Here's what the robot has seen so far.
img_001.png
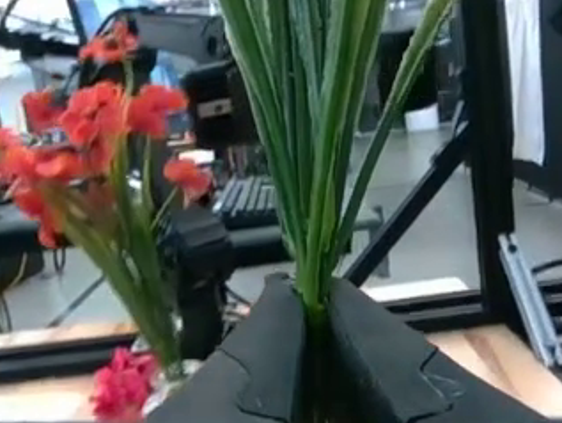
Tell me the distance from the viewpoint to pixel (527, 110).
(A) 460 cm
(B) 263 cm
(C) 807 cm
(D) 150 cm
(A) 460 cm
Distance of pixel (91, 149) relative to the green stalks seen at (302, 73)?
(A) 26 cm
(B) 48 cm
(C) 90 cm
(A) 26 cm
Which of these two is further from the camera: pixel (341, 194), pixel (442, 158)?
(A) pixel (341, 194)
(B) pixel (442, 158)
(B) pixel (442, 158)
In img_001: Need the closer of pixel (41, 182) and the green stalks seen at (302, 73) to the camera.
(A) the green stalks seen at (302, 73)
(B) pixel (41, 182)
(A) the green stalks seen at (302, 73)
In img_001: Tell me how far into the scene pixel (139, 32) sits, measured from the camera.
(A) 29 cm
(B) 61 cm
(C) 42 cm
(B) 61 cm
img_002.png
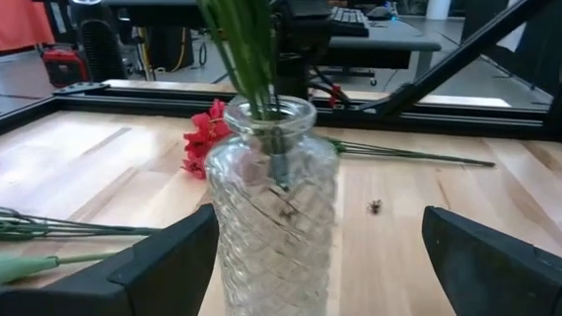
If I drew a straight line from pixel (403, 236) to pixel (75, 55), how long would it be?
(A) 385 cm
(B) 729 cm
(A) 385 cm
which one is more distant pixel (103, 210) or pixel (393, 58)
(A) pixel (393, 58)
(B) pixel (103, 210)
(A) pixel (393, 58)
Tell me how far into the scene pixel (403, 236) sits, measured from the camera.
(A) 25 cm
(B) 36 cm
(A) 25 cm
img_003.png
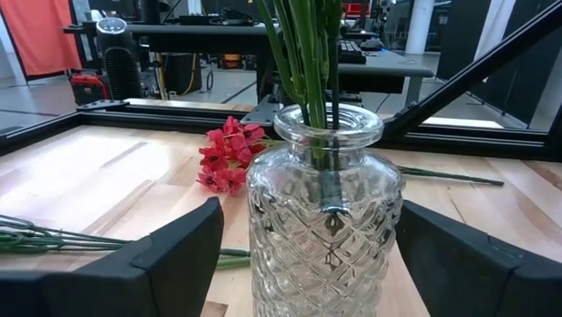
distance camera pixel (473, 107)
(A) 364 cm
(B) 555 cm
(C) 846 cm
(A) 364 cm
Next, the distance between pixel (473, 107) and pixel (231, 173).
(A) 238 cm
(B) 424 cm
(B) 424 cm
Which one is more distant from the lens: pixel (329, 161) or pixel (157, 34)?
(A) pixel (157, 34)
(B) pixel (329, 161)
(A) pixel (157, 34)
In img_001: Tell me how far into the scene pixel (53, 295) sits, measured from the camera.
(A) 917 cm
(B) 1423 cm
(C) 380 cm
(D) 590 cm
(C) 380 cm
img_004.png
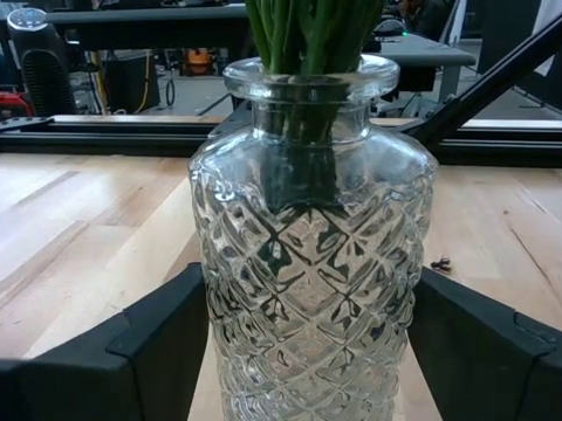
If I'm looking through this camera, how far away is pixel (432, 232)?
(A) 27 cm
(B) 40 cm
(A) 27 cm
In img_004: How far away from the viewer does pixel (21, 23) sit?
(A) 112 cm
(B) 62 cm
(A) 112 cm
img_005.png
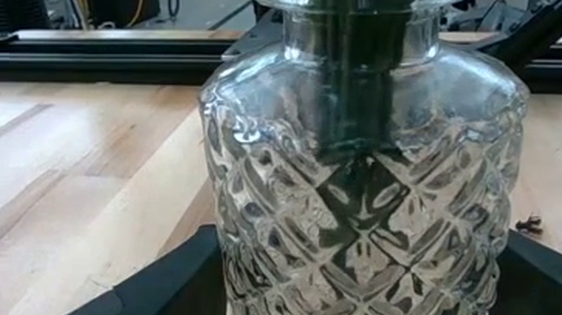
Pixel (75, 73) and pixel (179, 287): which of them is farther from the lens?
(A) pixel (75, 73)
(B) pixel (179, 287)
(A) pixel (75, 73)
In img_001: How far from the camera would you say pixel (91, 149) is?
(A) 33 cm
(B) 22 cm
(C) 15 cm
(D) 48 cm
(A) 33 cm
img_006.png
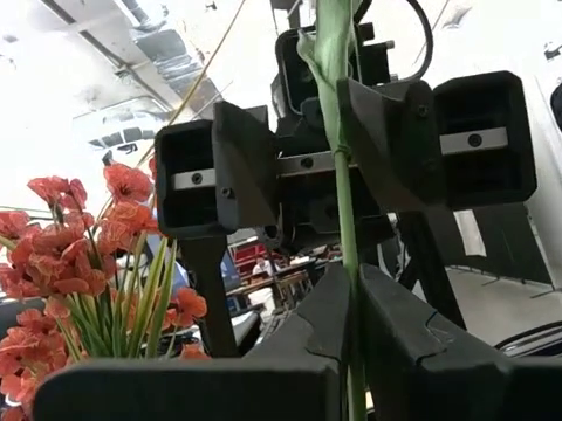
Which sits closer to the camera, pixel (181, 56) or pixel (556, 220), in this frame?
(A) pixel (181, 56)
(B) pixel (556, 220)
(A) pixel (181, 56)
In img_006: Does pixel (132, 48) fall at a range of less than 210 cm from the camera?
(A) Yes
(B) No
(B) No
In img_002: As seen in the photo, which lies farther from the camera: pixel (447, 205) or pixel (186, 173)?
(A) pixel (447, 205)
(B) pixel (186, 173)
(B) pixel (186, 173)
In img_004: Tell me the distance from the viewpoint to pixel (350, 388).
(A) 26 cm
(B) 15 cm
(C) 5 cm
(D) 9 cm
(D) 9 cm
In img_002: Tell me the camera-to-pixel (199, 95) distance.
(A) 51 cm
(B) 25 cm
(A) 51 cm
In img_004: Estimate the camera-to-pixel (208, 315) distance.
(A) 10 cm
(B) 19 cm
(A) 10 cm
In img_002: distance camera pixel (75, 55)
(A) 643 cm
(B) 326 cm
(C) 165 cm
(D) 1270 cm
(B) 326 cm
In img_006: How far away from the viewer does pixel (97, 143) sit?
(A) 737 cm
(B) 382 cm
(B) 382 cm
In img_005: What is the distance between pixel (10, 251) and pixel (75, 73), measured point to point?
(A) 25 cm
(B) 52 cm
(A) 25 cm
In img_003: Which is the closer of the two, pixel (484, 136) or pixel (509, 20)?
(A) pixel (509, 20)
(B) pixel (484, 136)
(B) pixel (484, 136)
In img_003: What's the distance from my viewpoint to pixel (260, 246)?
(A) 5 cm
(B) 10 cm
(B) 10 cm
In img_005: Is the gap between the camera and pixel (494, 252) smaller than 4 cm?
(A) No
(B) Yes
(A) No
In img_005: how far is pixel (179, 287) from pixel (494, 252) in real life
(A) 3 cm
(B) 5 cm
(B) 5 cm
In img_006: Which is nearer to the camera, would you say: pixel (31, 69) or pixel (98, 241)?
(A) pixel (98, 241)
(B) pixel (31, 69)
(A) pixel (98, 241)
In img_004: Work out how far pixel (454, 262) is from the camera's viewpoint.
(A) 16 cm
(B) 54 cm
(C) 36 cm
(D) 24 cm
(D) 24 cm
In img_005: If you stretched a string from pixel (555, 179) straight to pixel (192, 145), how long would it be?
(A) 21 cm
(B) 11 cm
(A) 21 cm
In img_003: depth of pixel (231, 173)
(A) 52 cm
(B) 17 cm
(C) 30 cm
(C) 30 cm
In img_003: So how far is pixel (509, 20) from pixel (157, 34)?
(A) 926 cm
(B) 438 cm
(B) 438 cm
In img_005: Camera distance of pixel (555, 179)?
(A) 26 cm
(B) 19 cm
(A) 26 cm
